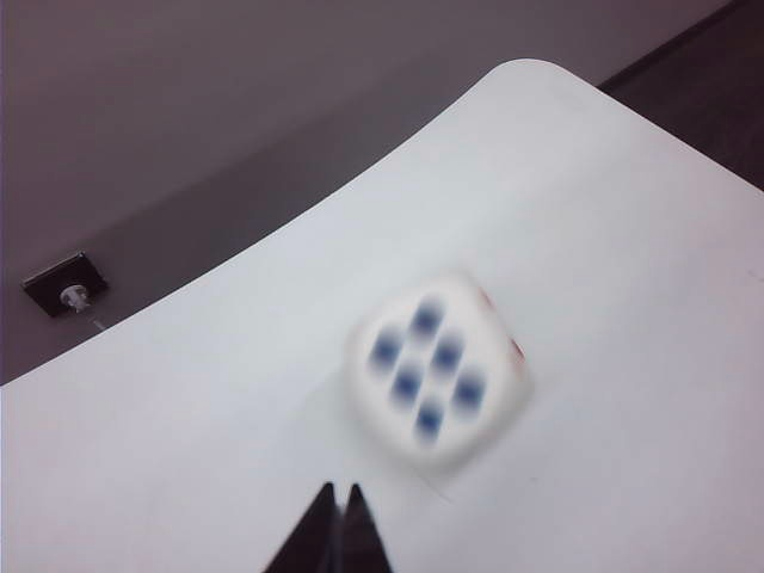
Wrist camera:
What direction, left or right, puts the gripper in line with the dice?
right
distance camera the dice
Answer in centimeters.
36.2
